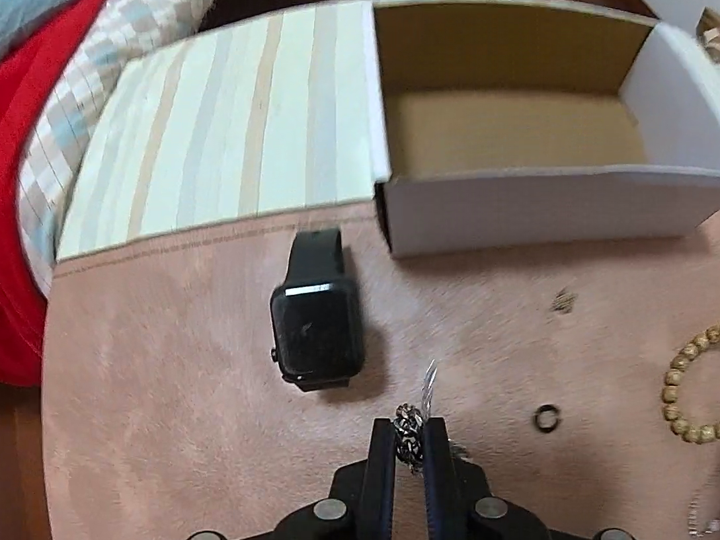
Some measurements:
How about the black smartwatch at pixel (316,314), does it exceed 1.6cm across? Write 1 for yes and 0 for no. 1
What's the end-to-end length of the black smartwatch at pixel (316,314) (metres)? 0.069m
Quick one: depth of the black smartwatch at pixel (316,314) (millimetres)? 156mm
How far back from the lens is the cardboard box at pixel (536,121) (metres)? 0.232m
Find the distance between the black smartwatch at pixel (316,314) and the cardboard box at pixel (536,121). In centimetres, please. 19.3cm
